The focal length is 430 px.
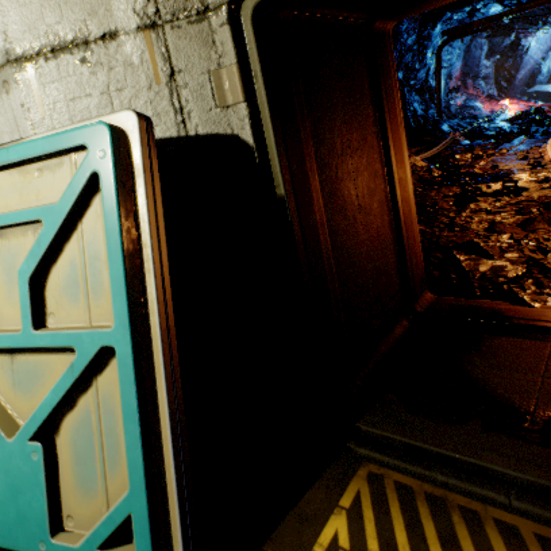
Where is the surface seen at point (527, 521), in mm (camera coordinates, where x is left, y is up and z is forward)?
(-1015, -987, 2033)

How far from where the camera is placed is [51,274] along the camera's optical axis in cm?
192

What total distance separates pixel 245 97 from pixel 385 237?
1.78 metres

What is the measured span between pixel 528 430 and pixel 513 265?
210 cm

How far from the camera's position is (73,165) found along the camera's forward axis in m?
1.82

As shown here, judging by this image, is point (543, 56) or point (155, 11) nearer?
point (155, 11)

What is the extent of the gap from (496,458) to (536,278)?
2142 mm

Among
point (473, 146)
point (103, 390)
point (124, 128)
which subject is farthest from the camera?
point (473, 146)

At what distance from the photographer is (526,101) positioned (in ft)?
70.3

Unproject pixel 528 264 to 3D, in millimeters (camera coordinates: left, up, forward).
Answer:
(-2259, 146, 4182)

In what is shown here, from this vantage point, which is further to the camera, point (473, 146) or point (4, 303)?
point (473, 146)

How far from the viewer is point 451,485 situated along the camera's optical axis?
2249 millimetres

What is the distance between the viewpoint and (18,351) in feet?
6.81

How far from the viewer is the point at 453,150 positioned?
37.0 feet

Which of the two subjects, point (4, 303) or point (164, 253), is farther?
point (4, 303)

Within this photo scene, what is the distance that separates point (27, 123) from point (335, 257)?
1.97 metres

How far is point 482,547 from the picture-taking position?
1966 mm

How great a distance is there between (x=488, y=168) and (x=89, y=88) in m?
8.71

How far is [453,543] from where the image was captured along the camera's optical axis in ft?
6.57

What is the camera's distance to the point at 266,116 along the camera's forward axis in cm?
217

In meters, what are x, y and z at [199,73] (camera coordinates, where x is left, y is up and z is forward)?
(0.39, 1.04, 2.07)

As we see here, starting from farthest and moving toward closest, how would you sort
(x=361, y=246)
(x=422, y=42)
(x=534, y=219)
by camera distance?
(x=422, y=42)
(x=534, y=219)
(x=361, y=246)

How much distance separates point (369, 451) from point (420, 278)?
1.84 m
